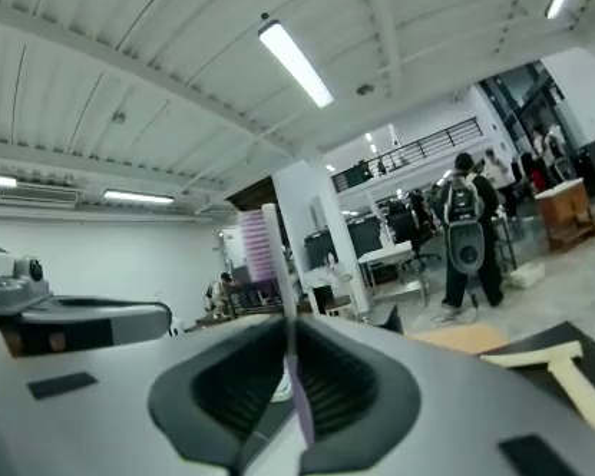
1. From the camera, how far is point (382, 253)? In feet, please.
The camera depth at point (382, 253) is 9.2 ft.
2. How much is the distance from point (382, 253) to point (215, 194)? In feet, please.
Taking depth into account, point (382, 253) and point (215, 194) are 10.7 ft apart.
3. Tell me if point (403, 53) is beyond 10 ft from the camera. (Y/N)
N
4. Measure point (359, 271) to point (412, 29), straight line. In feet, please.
The direct distance between point (359, 271) and point (412, 29) works out to 10.2 ft.
